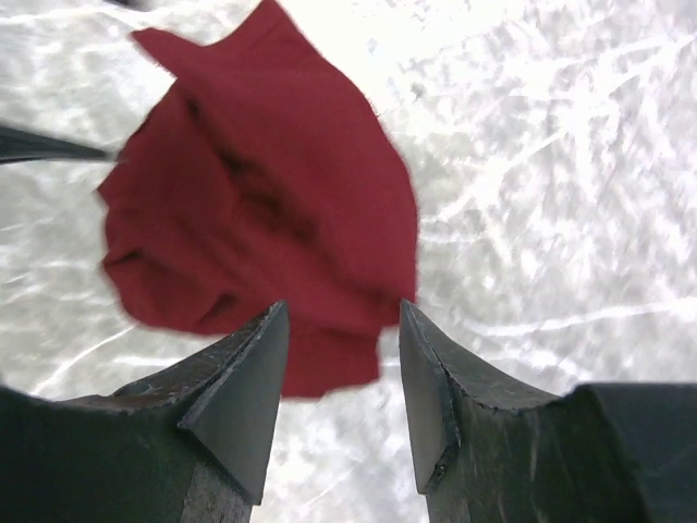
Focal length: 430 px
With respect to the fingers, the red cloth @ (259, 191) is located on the left.
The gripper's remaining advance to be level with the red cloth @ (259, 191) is 105 millimetres.
